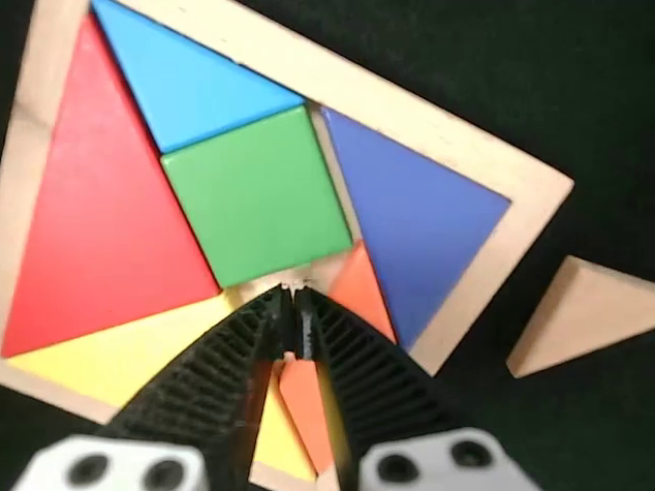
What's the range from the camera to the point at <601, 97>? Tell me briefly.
Its depth is about 10 cm.
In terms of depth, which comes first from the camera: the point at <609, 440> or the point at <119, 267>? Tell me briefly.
The point at <119, 267> is closest.
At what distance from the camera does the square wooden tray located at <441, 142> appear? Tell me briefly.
Close to 10 cm.
